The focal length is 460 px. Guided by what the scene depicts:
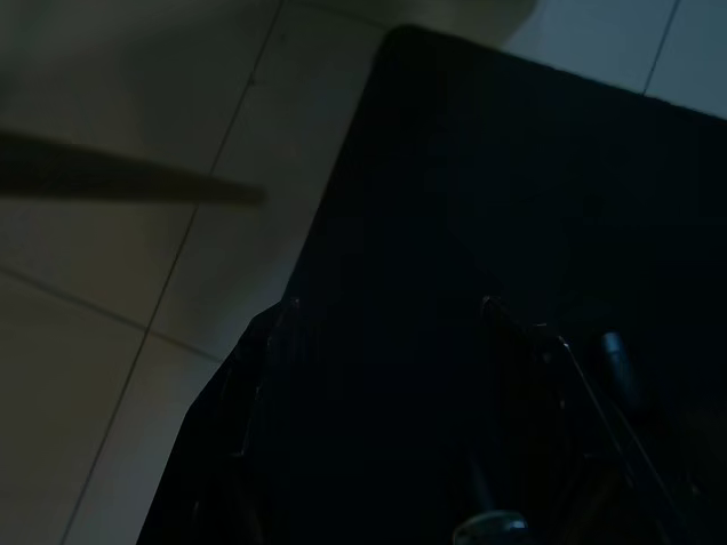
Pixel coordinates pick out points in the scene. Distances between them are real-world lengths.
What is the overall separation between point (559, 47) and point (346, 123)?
349 mm

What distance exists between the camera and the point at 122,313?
0.759 meters

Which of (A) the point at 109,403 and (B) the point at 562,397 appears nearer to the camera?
(B) the point at 562,397

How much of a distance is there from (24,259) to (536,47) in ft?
3.056

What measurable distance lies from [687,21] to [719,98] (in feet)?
0.427

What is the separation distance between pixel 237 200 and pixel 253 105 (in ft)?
0.654

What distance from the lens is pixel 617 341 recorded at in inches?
24.62

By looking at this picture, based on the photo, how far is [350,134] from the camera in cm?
72.4

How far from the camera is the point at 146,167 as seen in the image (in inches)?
18.04

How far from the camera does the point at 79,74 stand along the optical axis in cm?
82.6

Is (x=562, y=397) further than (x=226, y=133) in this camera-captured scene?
No

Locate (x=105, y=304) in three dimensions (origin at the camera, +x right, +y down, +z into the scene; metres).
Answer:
(-0.434, 0.054, 0.765)

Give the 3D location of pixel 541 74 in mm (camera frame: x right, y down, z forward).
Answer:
(269, -300, 687)

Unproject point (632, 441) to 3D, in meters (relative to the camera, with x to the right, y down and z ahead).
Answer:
(0.042, 0.026, 0.070)

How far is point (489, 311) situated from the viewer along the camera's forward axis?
11.1cm

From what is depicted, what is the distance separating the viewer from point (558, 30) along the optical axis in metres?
0.703

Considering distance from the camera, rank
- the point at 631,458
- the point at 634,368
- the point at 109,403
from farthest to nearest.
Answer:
the point at 109,403 → the point at 634,368 → the point at 631,458

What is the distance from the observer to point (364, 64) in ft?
2.425

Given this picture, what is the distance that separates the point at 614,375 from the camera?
24.31 inches

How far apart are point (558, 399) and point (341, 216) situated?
0.647m

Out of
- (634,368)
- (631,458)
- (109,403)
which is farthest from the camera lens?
(109,403)

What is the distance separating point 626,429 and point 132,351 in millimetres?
808

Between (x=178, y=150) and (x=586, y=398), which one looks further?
(x=178, y=150)
